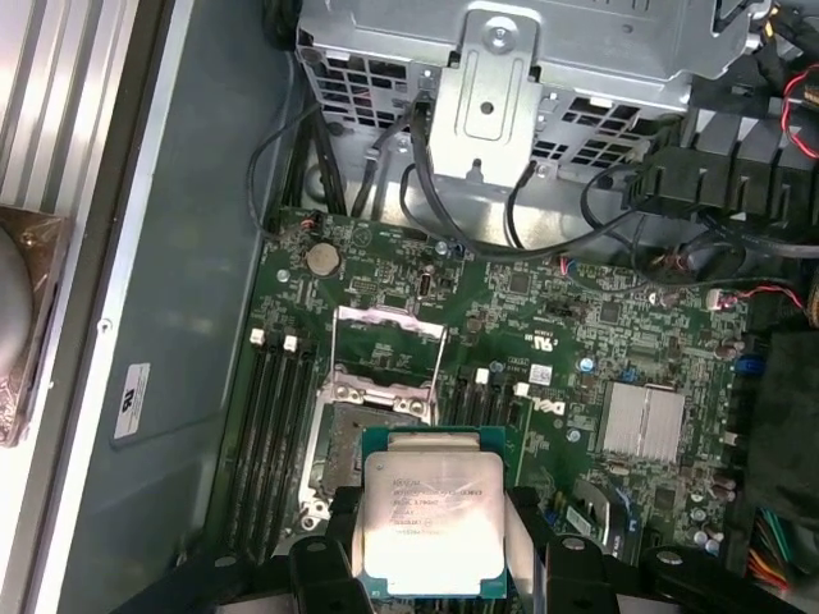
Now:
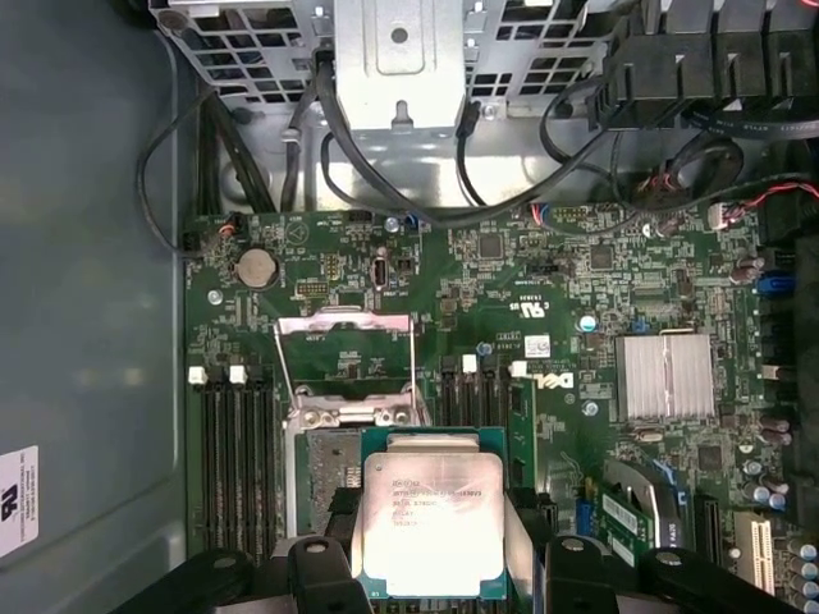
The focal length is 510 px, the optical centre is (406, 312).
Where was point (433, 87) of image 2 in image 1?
[504, 154]
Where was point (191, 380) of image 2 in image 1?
[251, 339]
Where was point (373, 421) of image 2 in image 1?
[391, 406]
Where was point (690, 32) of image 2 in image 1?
[715, 153]
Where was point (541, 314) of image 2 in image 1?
[550, 348]
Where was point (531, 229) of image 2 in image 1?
[556, 276]
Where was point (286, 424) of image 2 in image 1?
[319, 392]
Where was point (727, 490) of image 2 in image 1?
[673, 529]
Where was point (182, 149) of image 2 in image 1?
[282, 147]
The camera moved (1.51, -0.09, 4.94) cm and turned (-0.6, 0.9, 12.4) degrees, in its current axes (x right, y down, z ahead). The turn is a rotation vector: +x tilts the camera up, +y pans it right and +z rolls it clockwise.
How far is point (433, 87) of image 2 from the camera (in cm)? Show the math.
In image 1: (504, 154)
Lens distortion: small
Corrected for the turn = (504, 154) rotated by (0.6, -0.9, -12.4) degrees = (459, 132)
Disparity in y = 132 − 87 = 45 px
Pixels from centre = 132 − 312 = -180 px
Depth = (focal length × move down − pixels from centre × move ahead) / disparity = (510 × (-0.09) − (-180) × 4.94) / 45 = (-45.9 − (-889.2)) / 45 = 843.3 / 45 = 18.7 cm
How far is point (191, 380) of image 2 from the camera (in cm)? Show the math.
In image 1: (251, 339)
Lens distortion: small
Corrected for the turn = (251, 339) rotated by (0.6, -0.9, -12.4) degrees = (251, 367)
Disparity in x = 251 − 191 = 60 px
Pixels from centre = 251 − 406 = -155 px
Depth = (focal length × move right − pixels from centre × move ahead) / disparity = (510 × 1.51 − (-155) × 4.94) / 60 = (770.1 − (-765.7)) / 60 = 1535.8 / 60 = 25.6 cm
